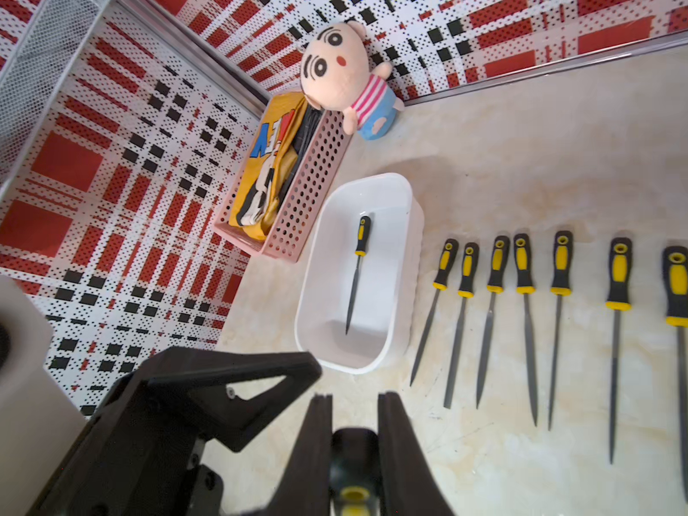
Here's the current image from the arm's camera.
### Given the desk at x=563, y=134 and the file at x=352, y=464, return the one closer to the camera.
The file

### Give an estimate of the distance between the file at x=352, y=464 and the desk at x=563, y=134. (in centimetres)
40.7 centimetres

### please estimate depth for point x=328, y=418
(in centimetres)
8.0 centimetres

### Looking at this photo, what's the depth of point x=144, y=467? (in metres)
0.124 metres

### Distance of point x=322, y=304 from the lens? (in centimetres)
45.9 centimetres

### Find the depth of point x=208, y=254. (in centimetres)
68.7 centimetres

